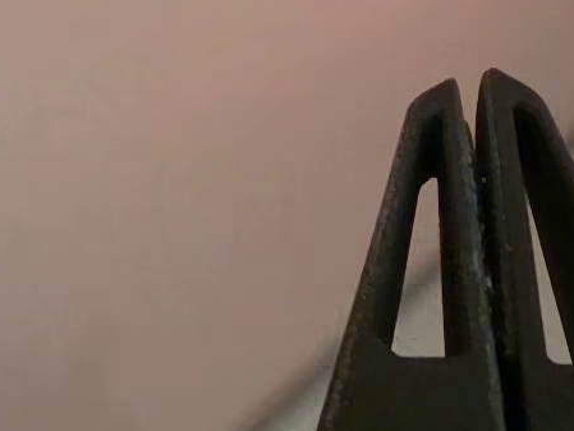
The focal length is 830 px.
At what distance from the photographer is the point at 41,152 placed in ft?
1.686

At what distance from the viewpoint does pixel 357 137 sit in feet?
2.525

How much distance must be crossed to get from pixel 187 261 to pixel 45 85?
22.5 centimetres

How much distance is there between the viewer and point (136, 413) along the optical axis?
0.735 m

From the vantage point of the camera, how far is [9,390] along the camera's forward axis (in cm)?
60.8

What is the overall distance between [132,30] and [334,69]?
0.734 feet

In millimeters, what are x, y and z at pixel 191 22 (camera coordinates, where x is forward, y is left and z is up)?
(546, 61, 126)

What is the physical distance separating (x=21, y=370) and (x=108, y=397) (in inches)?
4.12

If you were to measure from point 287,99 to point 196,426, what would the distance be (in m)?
0.341

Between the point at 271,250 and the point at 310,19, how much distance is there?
0.730 feet

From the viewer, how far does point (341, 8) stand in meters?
0.655

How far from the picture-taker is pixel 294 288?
2.714ft

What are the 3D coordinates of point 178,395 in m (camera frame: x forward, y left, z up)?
(0.770, 0.092, -0.156)

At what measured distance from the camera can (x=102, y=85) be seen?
0.520 meters

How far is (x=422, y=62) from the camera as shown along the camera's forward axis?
79.1 cm

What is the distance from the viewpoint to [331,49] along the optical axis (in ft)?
2.214

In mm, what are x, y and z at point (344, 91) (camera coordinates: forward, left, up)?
(719, -51, 108)
